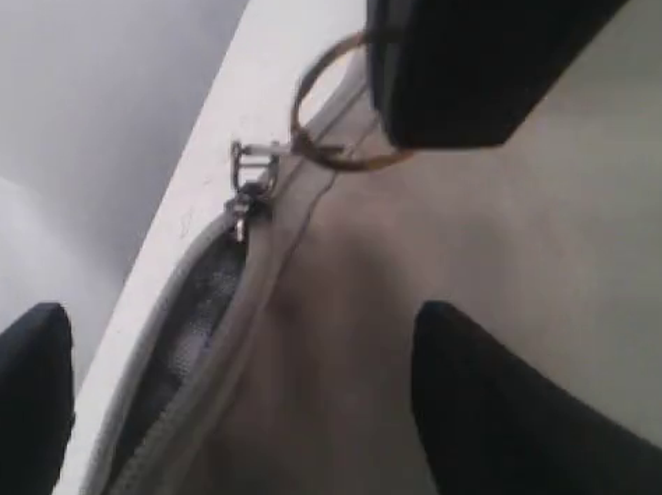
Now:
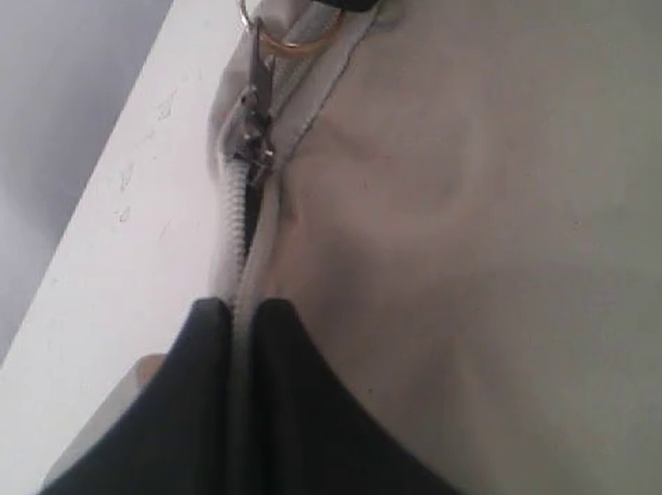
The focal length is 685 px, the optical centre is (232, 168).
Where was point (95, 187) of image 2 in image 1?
[156, 233]
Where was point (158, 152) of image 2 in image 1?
[217, 197]
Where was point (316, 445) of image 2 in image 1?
on the gripper
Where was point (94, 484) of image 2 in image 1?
on the gripper
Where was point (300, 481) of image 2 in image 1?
on the gripper
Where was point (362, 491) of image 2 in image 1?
on the gripper
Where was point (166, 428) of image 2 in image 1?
on the gripper
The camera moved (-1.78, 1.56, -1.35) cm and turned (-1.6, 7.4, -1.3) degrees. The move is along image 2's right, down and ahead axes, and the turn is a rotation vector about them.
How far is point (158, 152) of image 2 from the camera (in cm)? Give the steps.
In image 1: (217, 197)
Lens distortion: small
Corrected for the turn = (217, 197) rotated by (1.6, -7.4, 1.3) degrees = (127, 177)
Disparity in x = 127 - 158 = -31 px
Pixels from centre = 127 - 232 = -105 px
Depth = (focal length * move right - pixels from centre * move ahead) / disparity = (685 * (-1.78) - (-105) * (-1.35)) / (-31) = (-1219.3 - 141.75) / (-31) = -1361.05 / (-31) = 43.9 cm
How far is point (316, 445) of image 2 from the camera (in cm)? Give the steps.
In image 1: it moves with the camera, so can't triangulate
Depth: about 7.4 cm
